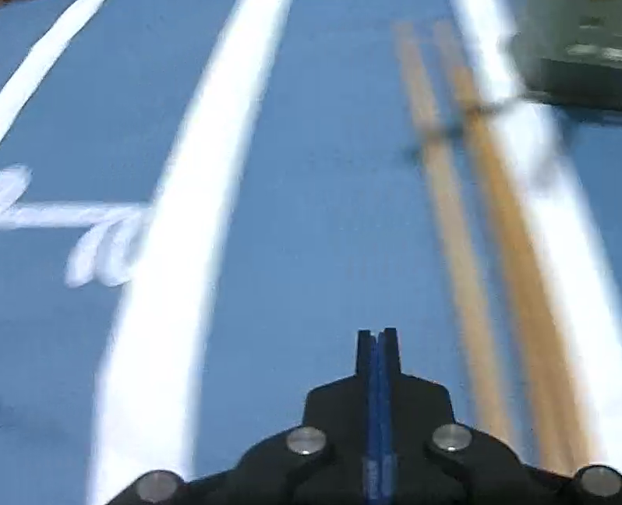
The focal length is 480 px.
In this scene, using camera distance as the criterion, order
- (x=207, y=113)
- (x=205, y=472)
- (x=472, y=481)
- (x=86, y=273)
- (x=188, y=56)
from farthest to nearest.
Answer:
(x=188, y=56)
(x=207, y=113)
(x=86, y=273)
(x=205, y=472)
(x=472, y=481)

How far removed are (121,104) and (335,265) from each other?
13.4 cm

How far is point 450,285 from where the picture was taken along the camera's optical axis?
146mm

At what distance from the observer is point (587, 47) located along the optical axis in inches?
6.77

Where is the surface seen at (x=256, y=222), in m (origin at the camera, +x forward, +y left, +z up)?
(0.163, 0.019, 0.010)

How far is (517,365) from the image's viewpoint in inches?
5.07

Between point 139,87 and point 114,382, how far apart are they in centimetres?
14.5

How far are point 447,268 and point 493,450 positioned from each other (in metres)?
0.081

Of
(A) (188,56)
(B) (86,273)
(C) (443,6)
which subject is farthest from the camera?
(C) (443,6)

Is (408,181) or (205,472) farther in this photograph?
(408,181)

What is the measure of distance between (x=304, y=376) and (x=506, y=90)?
0.162m

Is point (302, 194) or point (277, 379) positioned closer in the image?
point (277, 379)

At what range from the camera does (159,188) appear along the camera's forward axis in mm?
175

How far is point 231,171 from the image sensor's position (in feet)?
0.584

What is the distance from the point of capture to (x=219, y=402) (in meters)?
0.128

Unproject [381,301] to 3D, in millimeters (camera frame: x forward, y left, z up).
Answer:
(144, -21, -15)

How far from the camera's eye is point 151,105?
0.205 m

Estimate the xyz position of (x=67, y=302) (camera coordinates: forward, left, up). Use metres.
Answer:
(0.147, 0.083, -0.018)

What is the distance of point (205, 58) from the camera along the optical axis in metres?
0.225

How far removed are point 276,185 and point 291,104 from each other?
0.048 meters

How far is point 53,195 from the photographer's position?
17.6 cm
